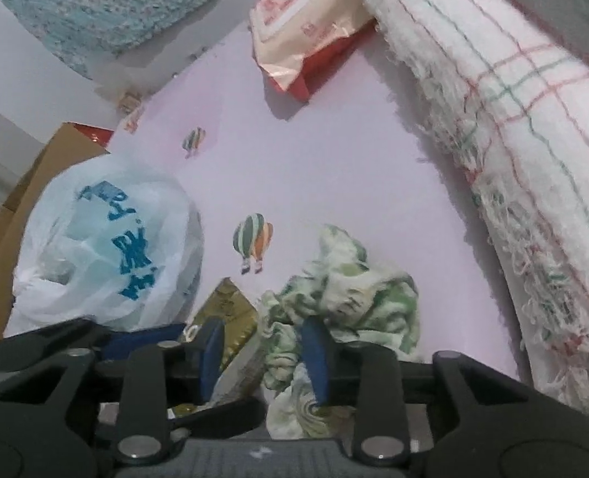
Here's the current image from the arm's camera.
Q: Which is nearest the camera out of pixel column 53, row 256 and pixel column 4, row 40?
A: The closer one is pixel column 53, row 256.
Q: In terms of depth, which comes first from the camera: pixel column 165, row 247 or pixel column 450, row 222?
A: Pixel column 450, row 222 is nearer.
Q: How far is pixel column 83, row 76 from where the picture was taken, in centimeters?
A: Approximately 198.6 centimetres.
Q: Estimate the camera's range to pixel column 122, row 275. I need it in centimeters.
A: Maybe 27.8 centimetres.
